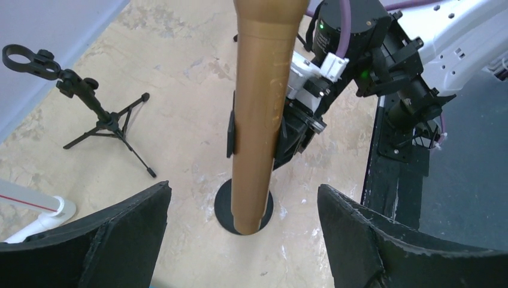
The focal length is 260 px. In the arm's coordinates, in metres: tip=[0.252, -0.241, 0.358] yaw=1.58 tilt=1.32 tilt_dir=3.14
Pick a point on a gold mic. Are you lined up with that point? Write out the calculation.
Gold mic: pixel (269, 17)
Spot straight below the gripper: (243, 217)
Offset right in the picture ≈ 0.011 m
Offset up in the picture ≈ 0.075 m
Picture right, in the arm's axes = (cos(yaw), sin(yaw)) = (cos(1.58), sin(1.58)) = (-0.009, 1.000)
Picture up, in the arm's axes = (-sin(yaw), cos(yaw)) = (-1.000, -0.009)
Move = offset right * picture right + offset up * picture up = 0.011 * (-0.009, 1.000) + 0.075 * (-1.000, -0.009) = (-0.075, 0.010) m
New position = tip + move = (0.252, -0.241) + (-0.075, 0.010) = (0.177, -0.231) m
Length of the move = sqrt((-0.075)^2 + 0.010^2) = 0.076 m
Lined up (within 0.02 m)? 0.076 >= 0.02, so no
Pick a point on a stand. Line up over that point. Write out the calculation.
Stand: pixel (41, 67)
Spot straight below the gripper: (243, 217)
Offset right in the picture ≈ -0.265 m
Offset up in the picture ≈ 0.193 m
Picture right, in the arm's axes = (cos(yaw), sin(yaw)) = (cos(1.58), sin(1.58)) = (-0.009, 1.000)
Picture up, in the arm's axes = (-sin(yaw), cos(yaw)) = (-1.000, -0.009)
Move = offset right * picture right + offset up * picture up = -0.265 * (-0.009, 1.000) + 0.193 * (-1.000, -0.009) = (-0.191, -0.267) m
New position = tip + move = (0.252, -0.241) + (-0.191, -0.267) = (0.061, -0.508) m
Length of the move = sqrt((-0.191)^2 + (-0.267)^2) = 0.328 m
Lined up to begin with (within 0.02 m)? 0.328 >= 0.02, so no
